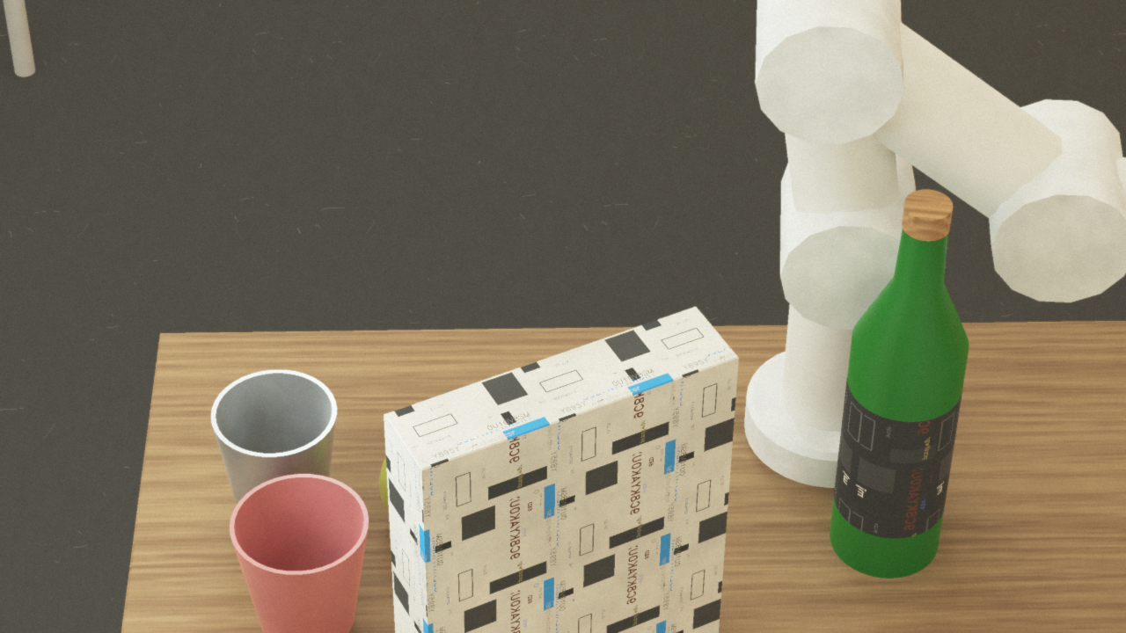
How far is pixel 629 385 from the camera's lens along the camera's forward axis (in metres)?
1.512

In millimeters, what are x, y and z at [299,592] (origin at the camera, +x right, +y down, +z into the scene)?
(-170, 178, 1659)

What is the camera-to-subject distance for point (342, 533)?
1722mm

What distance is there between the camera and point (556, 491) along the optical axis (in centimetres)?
152.8

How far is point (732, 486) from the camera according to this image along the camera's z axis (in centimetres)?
183.4

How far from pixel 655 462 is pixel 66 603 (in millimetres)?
1424

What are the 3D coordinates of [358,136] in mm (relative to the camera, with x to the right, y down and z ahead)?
(-274, -241, 3450)

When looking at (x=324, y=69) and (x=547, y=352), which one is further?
(x=324, y=69)

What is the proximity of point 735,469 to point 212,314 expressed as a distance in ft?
4.760

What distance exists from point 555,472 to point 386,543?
0.305m

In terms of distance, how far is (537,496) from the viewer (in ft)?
4.994

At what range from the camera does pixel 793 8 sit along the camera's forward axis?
1604mm

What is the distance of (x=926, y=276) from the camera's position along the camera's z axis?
5.302ft

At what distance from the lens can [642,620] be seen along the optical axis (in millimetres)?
1648

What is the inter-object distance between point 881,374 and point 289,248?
67.76 inches

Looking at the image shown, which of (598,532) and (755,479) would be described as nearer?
(598,532)

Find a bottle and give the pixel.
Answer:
(902, 406)

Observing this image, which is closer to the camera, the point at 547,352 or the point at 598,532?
the point at 598,532
